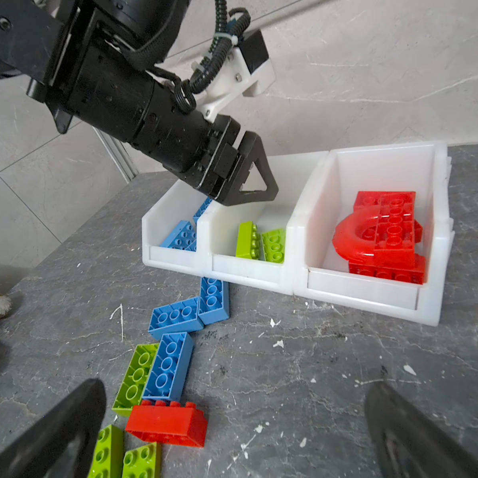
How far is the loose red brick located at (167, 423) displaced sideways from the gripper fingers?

55 mm left

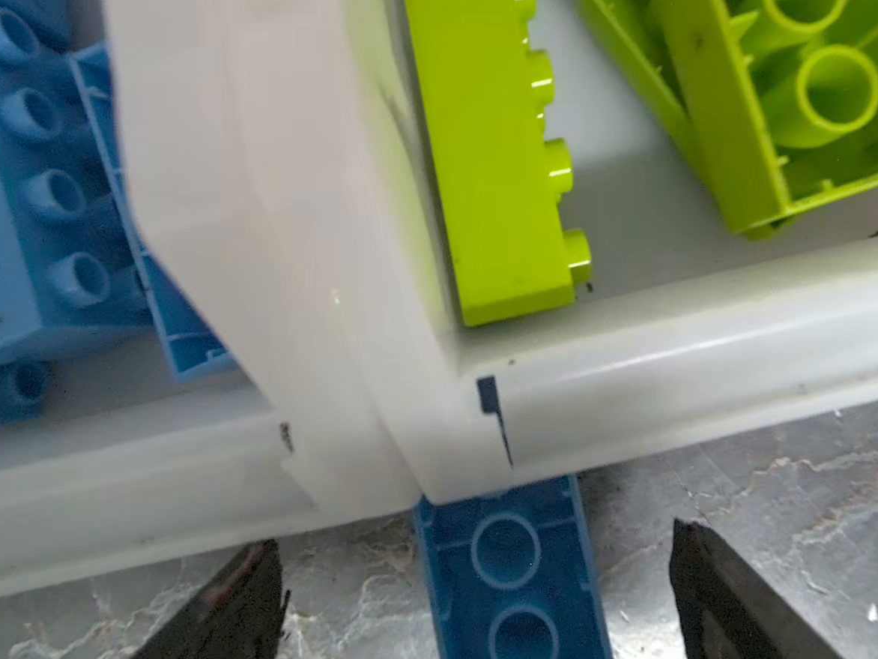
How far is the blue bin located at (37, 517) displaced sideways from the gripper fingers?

67 mm left

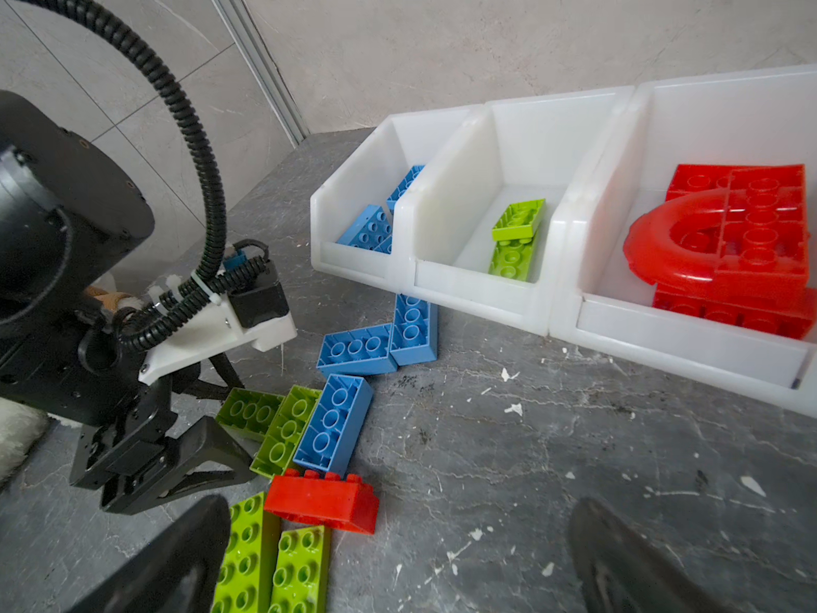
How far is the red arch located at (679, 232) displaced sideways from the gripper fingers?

182 mm right

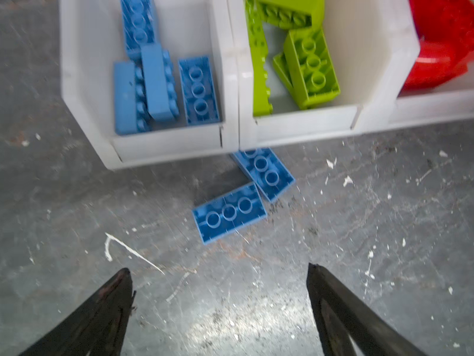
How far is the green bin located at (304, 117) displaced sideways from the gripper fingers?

73 mm right

